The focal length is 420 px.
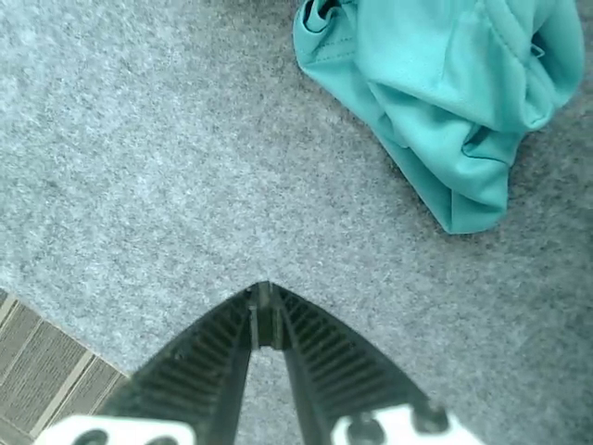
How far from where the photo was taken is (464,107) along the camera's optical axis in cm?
17.8

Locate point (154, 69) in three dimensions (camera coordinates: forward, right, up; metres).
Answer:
(0.223, -0.075, 0.082)

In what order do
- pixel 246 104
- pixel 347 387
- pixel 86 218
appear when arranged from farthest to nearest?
pixel 86 218 > pixel 246 104 > pixel 347 387

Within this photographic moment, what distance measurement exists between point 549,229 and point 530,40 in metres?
0.11

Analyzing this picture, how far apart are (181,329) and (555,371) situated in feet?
0.71

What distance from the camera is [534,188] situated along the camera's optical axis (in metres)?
0.22

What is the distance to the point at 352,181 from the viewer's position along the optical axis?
8.90 inches

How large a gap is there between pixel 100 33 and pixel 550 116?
221 mm

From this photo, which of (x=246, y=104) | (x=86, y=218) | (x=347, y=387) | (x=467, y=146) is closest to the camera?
(x=347, y=387)

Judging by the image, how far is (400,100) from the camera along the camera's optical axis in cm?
18.9

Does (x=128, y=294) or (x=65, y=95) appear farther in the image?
(x=128, y=294)

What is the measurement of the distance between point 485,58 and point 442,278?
0.12m

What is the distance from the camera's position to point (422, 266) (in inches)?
9.14

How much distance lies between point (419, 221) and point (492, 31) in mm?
98

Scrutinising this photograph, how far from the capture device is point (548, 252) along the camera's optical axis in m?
0.22

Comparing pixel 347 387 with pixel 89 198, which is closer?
pixel 347 387

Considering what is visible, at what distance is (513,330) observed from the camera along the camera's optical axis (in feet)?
0.77

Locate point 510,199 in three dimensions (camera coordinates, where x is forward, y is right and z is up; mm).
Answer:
(221, 114, 12)

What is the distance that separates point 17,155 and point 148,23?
0.11 m

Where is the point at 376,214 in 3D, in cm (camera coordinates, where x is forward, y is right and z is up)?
(22.9, 4.5, 0.5)

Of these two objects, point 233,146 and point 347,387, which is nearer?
point 347,387

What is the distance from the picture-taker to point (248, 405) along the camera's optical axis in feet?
0.85

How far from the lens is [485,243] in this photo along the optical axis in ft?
0.74
